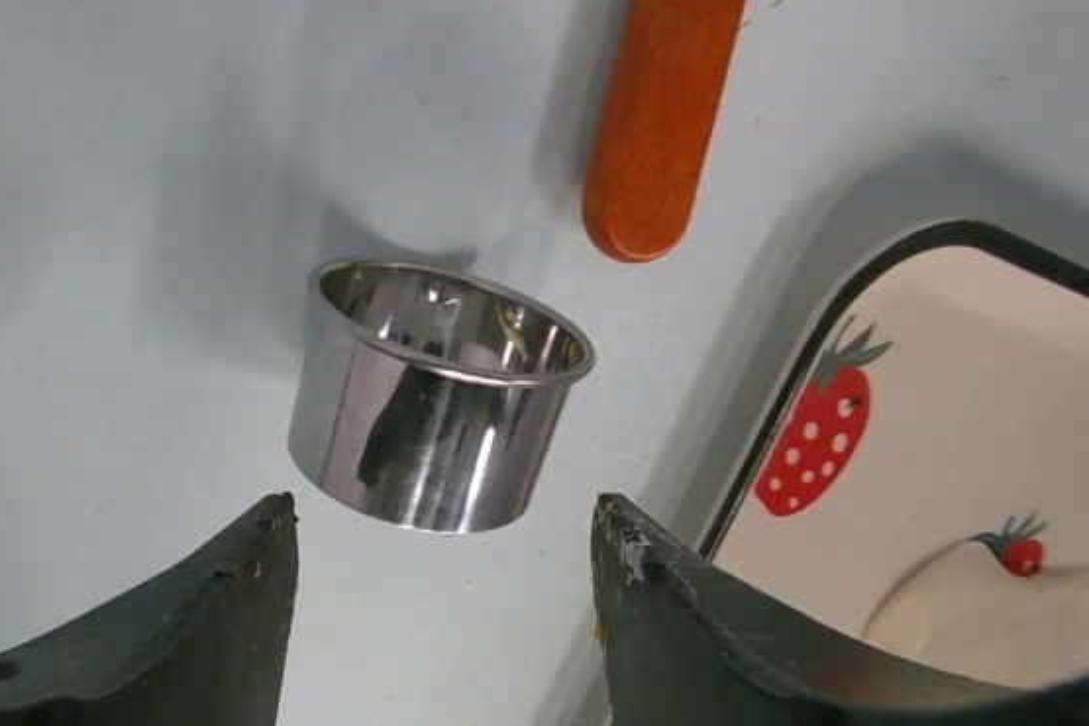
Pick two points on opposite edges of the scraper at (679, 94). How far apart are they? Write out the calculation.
True span ~ 2.5 cm
Endpoints: (610, 76), (720, 105)
Span in the image = sqrt((720 - 610)**2 + (105 - 76)**2) = 114 px
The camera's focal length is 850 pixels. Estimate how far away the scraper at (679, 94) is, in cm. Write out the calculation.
Depth = focal length * true span / span in the image = 850 * 2.5 / 114 = 18.6 cm
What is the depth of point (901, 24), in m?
0.211
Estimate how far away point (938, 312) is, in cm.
25.2
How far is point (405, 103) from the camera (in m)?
0.182
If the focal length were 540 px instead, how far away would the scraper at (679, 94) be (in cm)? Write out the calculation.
Depth = focal length * true span / span in the image = 540 * 2.5 / 114 = 11.8 cm
